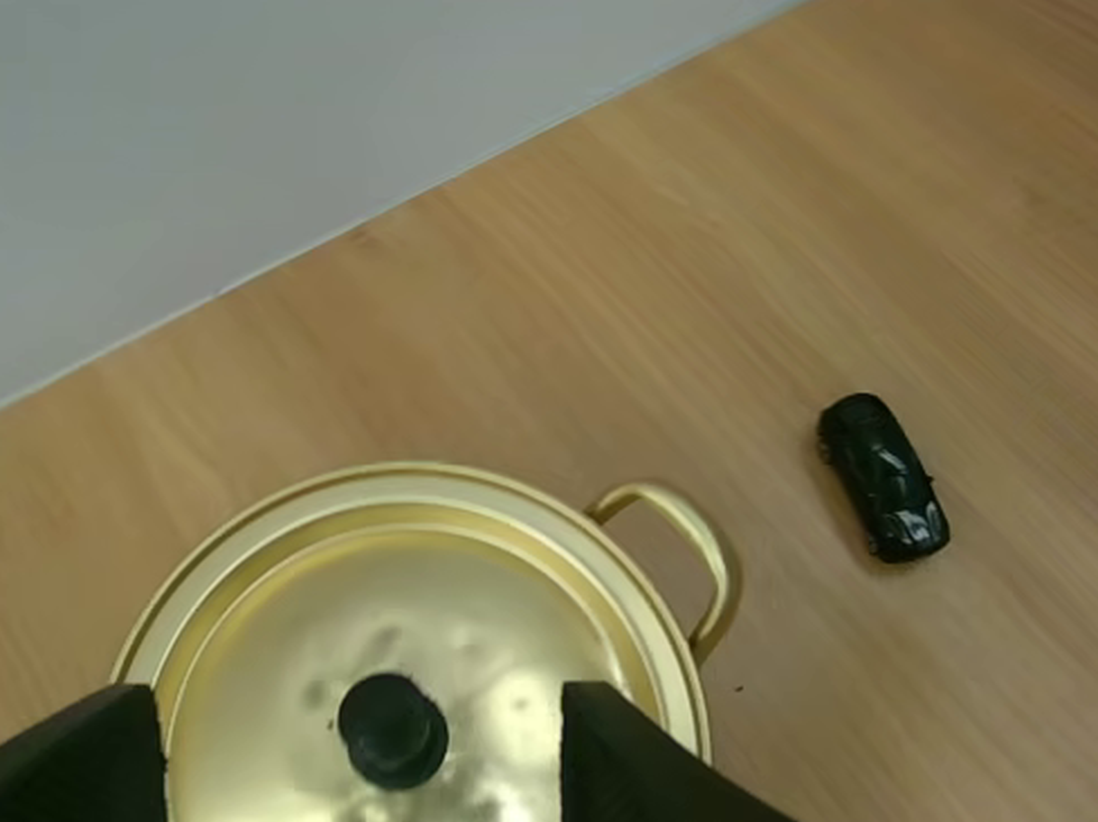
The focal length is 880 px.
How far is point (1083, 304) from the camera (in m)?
0.380
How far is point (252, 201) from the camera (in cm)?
37.5
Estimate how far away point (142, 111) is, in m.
0.313
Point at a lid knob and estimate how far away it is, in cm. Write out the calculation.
Location: (389, 724)
Edges: (355, 768), (426, 697)
Apparent size = sqrt((426 - 355)^2 + (768 - 697)^2) = 100 px
True size: about 2.7 cm
Depth = focal length * true size / apparent size = 880 * 2.7 / 100 = 23.8 cm
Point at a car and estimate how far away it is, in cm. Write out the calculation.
Location: (865, 443)
Edges: (842, 401), (920, 555)
Apparent size = sqrt((920 - 842)^2 + (555 - 401)^2) = 173 px
True size: about 6.6 cm
Depth = focal length * true size / apparent size = 880 * 6.6 / 173 = 33.6 cm
